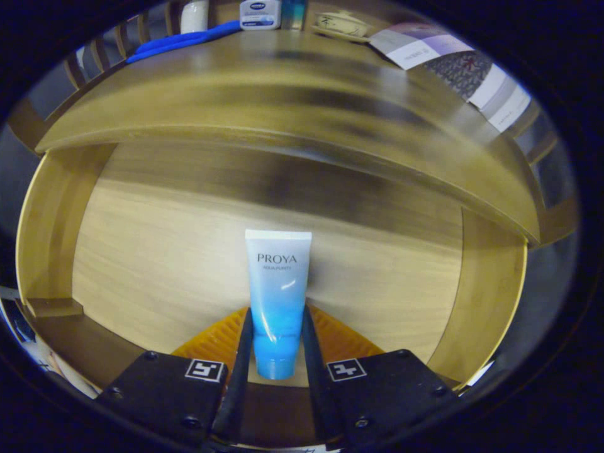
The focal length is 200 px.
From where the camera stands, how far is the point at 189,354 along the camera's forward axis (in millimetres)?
65

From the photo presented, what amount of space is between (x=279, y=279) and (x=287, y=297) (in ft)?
0.052

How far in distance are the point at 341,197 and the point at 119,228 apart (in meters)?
0.229

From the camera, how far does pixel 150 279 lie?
0.474 feet

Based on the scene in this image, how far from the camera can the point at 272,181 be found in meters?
0.172

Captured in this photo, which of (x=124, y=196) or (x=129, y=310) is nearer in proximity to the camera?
(x=129, y=310)

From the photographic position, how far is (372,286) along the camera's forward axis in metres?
0.166

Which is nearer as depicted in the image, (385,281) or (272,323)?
(272,323)

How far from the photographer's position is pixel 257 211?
16.6cm

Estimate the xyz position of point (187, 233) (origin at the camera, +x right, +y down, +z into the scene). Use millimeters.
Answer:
(-99, 7, 157)

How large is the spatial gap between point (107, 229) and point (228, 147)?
0.174m

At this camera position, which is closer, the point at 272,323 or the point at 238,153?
the point at 272,323

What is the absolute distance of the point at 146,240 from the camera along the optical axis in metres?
0.150

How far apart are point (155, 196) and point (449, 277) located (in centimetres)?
32.9

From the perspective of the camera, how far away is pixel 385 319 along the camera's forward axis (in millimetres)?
162

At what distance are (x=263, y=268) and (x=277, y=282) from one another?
0.044 feet

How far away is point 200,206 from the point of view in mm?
162

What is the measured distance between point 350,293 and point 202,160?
195 millimetres

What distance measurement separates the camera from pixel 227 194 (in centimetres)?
16.6

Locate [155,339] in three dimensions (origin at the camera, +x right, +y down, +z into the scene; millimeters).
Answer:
(-145, 133, 131)

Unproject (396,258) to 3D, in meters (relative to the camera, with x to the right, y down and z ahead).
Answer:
(0.088, 0.033, 0.172)
